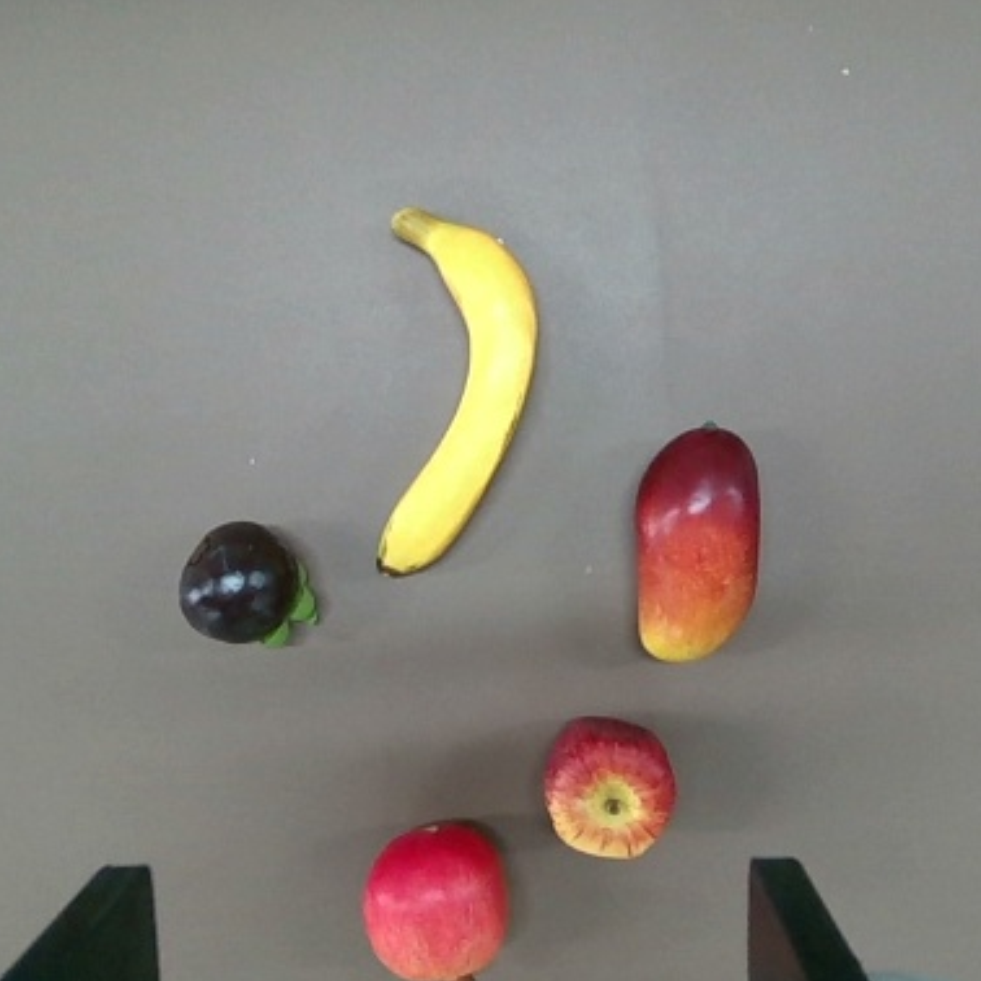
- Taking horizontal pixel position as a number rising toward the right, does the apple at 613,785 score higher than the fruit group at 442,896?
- Yes
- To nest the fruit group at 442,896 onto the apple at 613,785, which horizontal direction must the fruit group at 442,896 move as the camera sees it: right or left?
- Right
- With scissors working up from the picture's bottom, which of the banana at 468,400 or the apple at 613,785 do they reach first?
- The apple
